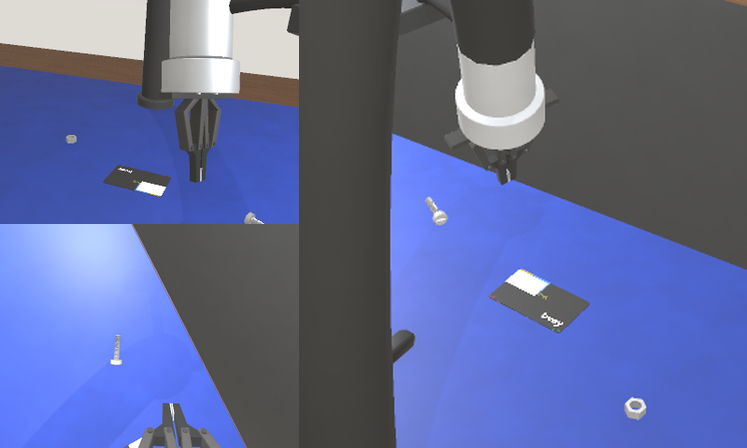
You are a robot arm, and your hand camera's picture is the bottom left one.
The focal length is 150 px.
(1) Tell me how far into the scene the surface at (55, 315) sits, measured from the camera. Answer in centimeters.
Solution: 20.6 centimeters
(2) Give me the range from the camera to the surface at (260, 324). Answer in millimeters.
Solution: 529 millimeters
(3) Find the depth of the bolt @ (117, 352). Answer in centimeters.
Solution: 20.8 centimeters
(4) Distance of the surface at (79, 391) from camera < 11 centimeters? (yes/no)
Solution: no
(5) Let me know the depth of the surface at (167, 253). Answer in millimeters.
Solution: 848 millimeters
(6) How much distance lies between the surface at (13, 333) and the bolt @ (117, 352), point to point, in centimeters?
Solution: 13.4 centimeters
